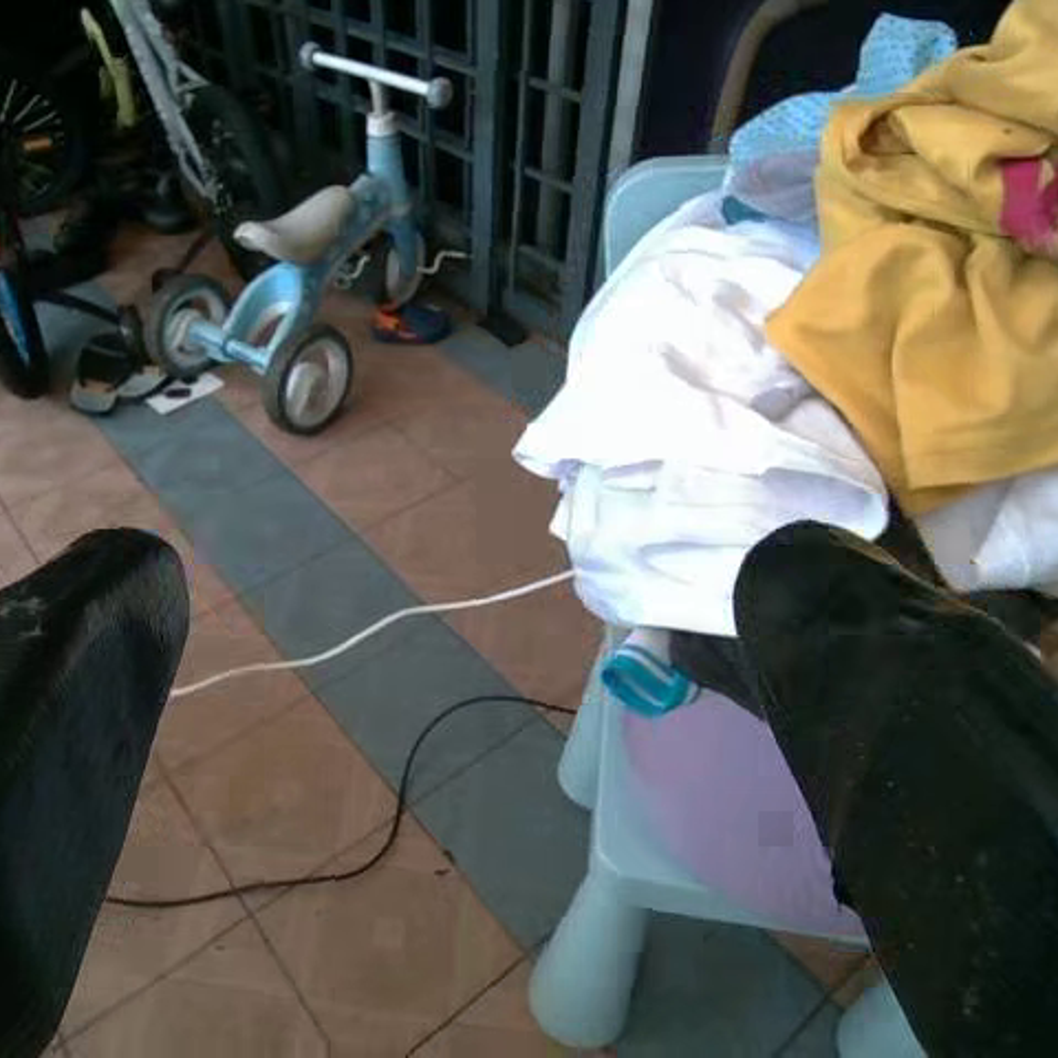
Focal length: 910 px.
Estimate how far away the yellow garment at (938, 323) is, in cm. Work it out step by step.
True size ≈ 17.5 cm
Endpoints: (938, 65), (938, 501)
Apparent size = 501 - 65 = 436 px
Depth = focal length · true size / apparent size = 910 · 17.5 / 436 = 36.5 cm
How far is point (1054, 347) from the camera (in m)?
0.339
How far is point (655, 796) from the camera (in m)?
0.618
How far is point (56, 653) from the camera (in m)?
0.070
